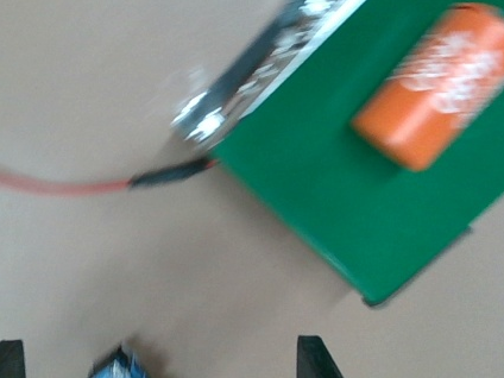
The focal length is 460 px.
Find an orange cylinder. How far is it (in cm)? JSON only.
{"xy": [472, 52], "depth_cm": 24.2}
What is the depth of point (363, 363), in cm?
38.3
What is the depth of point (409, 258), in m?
0.28
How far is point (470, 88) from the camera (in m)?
0.25
